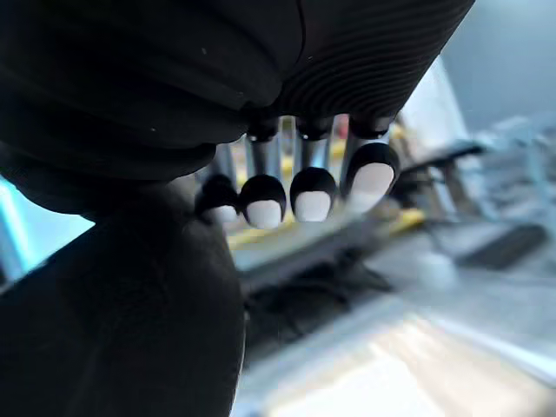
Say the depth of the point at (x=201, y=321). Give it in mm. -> 94 millimeters
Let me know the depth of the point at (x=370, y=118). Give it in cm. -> 10 centimeters
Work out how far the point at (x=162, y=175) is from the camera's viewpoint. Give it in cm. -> 10 centimeters
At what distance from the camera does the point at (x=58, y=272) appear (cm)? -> 8 centimeters
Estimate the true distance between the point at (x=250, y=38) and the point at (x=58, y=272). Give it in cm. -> 8 centimeters
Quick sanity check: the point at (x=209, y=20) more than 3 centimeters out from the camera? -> yep
